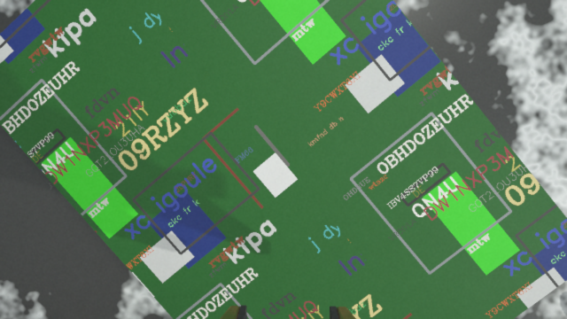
I need to know if point (x=264, y=294) is closer than 7.8 centimeters to the camera. Return a boolean. false
How far away does the book at (x=279, y=159) sit from the point where this was shot? Depth: 17.5 centimeters.
Which object has the greater depth, point (x=225, y=96) or point (x=83, y=270)? Point (x=83, y=270) is further away.
Give me the depth of point (x=343, y=59). Maybe 17.0 centimeters.
Tell me the distance from the camera to point (x=322, y=139). That's 17.4 centimeters.
What's the distance from my viewpoint to point (x=74, y=81)? Its depth is about 17.5 centimeters.
